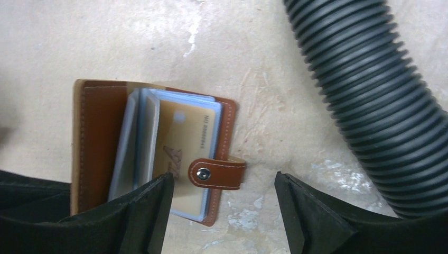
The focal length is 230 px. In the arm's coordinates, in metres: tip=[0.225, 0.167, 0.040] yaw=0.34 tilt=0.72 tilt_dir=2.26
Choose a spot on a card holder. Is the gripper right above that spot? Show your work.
Card holder: pixel (100, 98)
Where the gripper would land: (231, 164)
Offset right in the picture ~ -0.054 m
Offset up in the picture ~ 0.047 m
Picture right, in the arm's axes = (cos(yaw), sin(yaw)) = (cos(0.34), sin(0.34)) = (0.943, 0.333)
Picture up, in the arm's axes = (-sin(yaw), cos(yaw)) = (-0.333, 0.943)
Move = offset right * picture right + offset up * picture up = -0.054 * (0.943, 0.333) + 0.047 * (-0.333, 0.943) = (-0.067, 0.026) m
Goal = tip + move = (0.225, 0.167) + (-0.067, 0.026) = (0.158, 0.193) m
Distance to move = sqrt((-0.067)**2 + 0.026**2) = 0.072 m
Lined up (within 0.02 m)? 0.072 >= 0.02, so no
